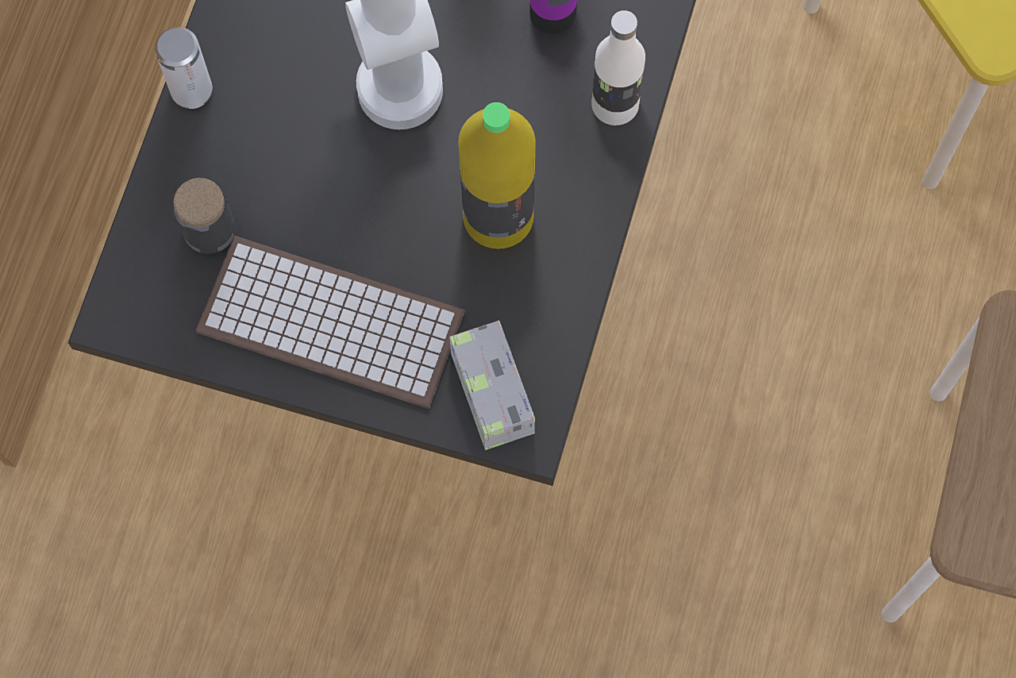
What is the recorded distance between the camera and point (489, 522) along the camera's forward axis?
3441 millimetres

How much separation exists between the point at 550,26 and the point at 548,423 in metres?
0.517

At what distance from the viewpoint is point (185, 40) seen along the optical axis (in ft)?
8.422

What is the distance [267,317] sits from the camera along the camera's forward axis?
258.3 cm

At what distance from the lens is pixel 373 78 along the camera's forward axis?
2642mm

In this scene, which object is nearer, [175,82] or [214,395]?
[175,82]

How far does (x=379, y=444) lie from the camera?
348.2 centimetres

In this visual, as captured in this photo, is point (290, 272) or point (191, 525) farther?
point (191, 525)

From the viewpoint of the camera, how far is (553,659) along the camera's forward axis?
3.374 m

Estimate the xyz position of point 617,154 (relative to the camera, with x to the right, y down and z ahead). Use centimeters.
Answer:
(13.8, -23.2, 266.5)

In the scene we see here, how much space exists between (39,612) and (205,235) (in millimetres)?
1082

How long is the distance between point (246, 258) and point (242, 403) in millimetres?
924

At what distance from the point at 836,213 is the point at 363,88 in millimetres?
1204

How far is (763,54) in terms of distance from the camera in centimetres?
369.1

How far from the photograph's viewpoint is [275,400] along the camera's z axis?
2570mm

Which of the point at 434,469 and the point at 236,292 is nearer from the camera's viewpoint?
the point at 236,292

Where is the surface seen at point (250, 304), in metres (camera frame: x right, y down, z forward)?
(-0.314, -0.042, 2.588)
